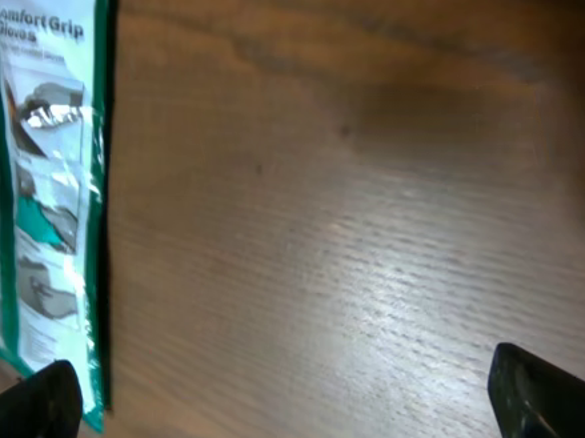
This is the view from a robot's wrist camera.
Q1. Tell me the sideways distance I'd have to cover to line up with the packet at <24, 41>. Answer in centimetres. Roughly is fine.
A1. Left 11 cm.

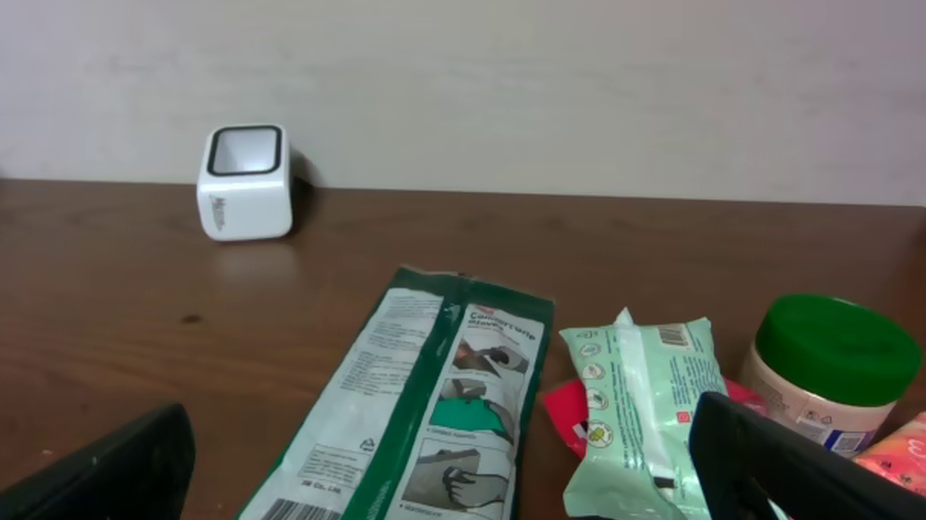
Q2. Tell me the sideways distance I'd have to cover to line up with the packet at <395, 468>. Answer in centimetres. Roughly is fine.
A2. Left 2 cm.

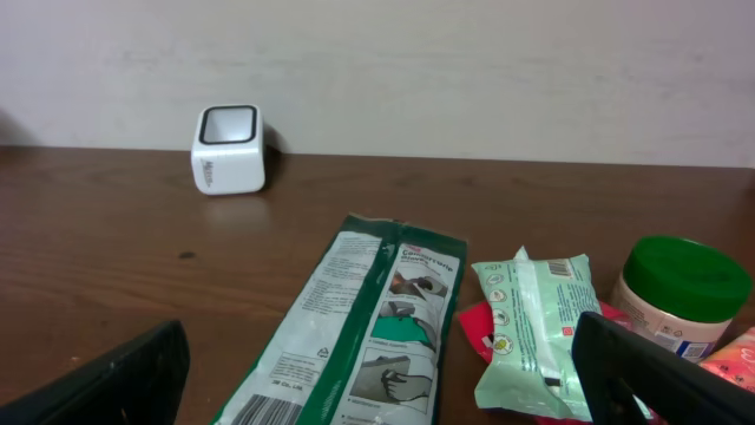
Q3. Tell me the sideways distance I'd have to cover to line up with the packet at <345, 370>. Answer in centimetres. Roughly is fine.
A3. Left 2 cm.

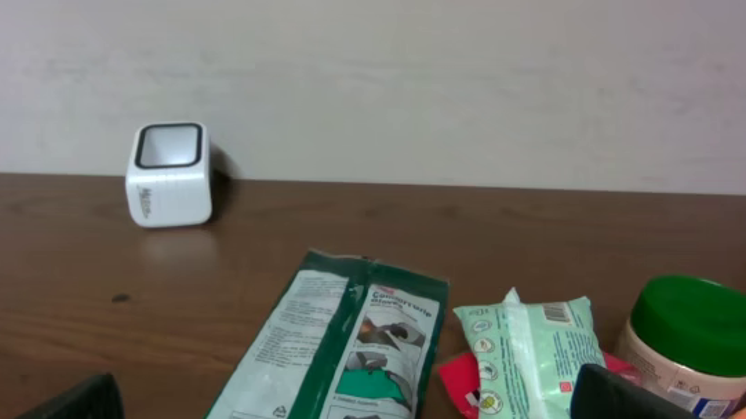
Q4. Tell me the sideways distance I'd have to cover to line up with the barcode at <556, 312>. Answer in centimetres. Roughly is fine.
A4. Right 13 cm.

